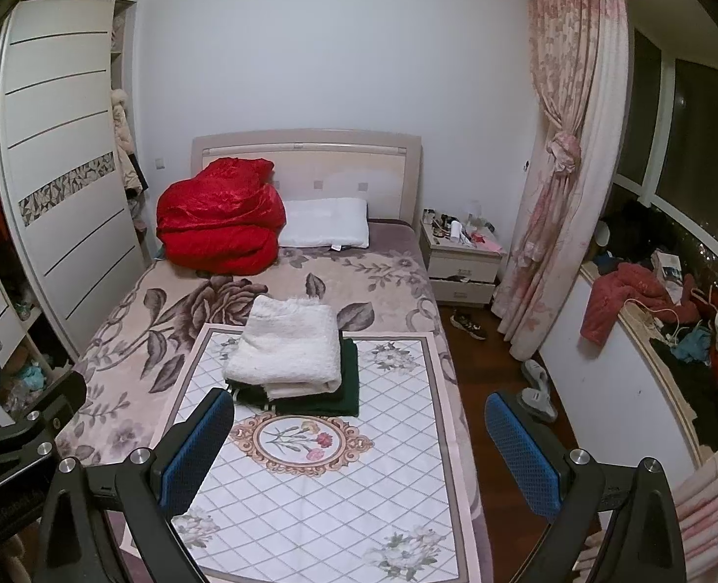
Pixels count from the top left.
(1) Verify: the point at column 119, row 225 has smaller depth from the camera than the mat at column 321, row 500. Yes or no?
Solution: no
